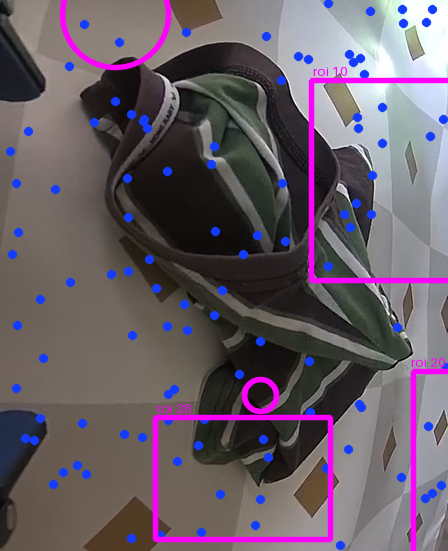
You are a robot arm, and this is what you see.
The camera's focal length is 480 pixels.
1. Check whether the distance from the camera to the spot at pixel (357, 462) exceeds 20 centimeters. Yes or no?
Yes
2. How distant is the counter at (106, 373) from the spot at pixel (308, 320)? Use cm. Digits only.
10.8
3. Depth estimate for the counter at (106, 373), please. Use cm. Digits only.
23.9
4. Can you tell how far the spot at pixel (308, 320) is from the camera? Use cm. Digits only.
24.8
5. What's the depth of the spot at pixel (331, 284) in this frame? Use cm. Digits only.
24.8
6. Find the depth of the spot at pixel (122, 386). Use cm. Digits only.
24.6
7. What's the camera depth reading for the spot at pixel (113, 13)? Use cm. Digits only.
23.7
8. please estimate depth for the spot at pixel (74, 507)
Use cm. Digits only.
22.6
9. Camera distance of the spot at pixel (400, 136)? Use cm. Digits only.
52.1
